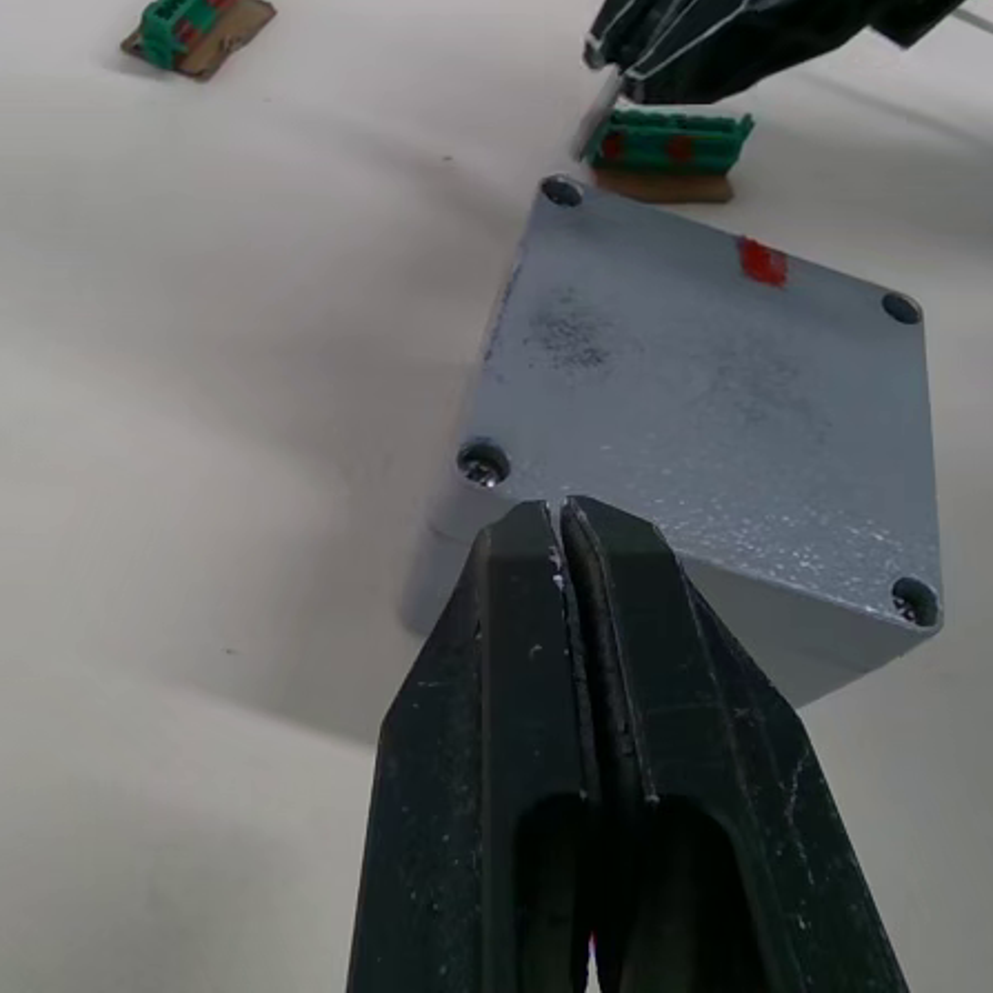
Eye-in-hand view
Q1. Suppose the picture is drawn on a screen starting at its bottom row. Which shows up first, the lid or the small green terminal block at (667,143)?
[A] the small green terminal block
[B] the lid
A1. B

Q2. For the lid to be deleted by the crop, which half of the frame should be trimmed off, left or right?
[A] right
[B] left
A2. A

